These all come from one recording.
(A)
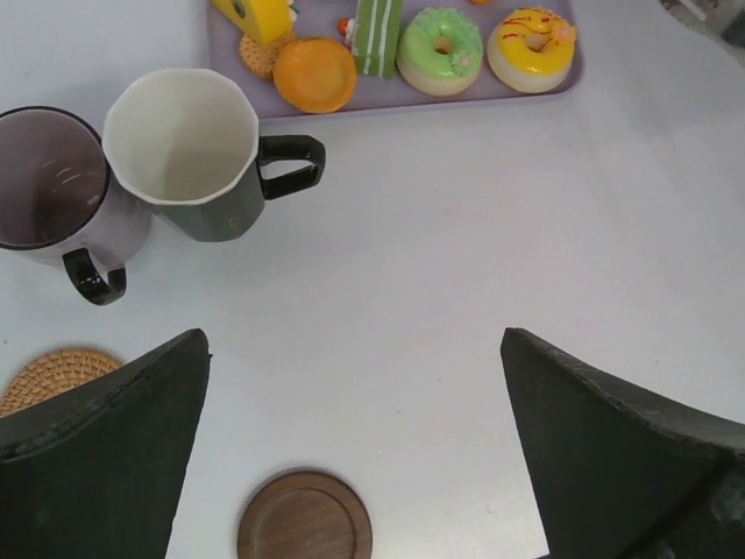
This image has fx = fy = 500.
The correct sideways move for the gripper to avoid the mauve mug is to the right.
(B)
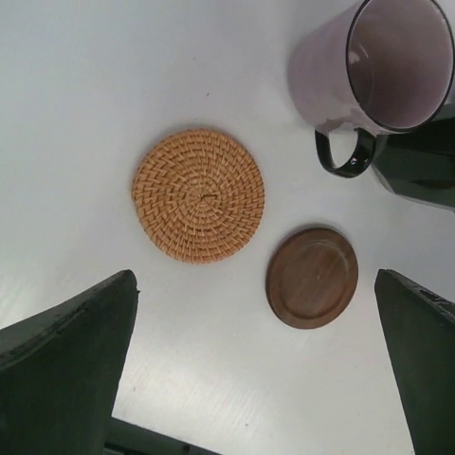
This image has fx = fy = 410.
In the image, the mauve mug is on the right.
